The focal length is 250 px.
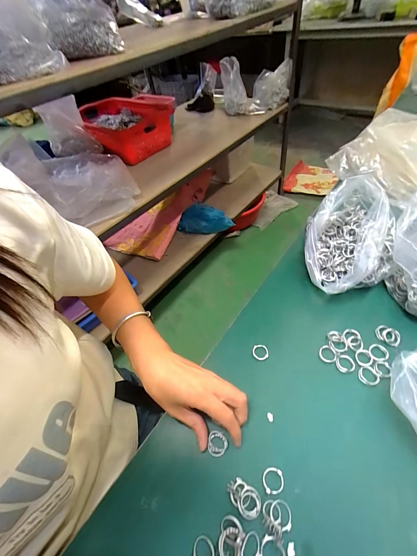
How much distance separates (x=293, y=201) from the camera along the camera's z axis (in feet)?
5.34

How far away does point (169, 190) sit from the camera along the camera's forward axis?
88.3 centimetres

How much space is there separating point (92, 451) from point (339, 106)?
105.75 inches

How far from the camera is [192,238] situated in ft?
4.18

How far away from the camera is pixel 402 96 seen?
835mm

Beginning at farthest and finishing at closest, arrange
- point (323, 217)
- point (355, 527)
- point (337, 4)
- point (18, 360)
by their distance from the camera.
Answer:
point (337, 4), point (323, 217), point (355, 527), point (18, 360)

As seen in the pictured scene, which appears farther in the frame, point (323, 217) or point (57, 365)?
point (323, 217)

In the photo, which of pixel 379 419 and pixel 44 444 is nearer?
pixel 44 444

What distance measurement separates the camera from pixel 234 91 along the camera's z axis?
1258mm

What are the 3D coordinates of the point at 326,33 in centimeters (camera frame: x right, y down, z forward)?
(59.9, -123.5, 125.9)

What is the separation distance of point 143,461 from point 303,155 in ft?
7.13

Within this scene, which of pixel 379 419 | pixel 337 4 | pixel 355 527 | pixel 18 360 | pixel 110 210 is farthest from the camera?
pixel 337 4

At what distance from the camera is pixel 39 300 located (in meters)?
0.19

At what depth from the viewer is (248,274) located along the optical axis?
1.34 m

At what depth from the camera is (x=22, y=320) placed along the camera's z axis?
181mm

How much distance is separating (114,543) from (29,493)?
110 mm

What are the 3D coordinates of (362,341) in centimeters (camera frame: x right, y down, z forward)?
(20.8, 8.5, 33.5)

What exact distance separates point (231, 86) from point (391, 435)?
1.48 meters

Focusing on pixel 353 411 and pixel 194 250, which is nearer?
pixel 353 411

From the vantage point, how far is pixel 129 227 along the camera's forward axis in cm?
136.3

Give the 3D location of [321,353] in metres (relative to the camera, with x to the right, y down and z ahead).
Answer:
(0.151, 0.101, 0.332)

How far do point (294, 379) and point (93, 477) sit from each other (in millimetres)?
264

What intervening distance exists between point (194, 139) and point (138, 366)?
1328 mm
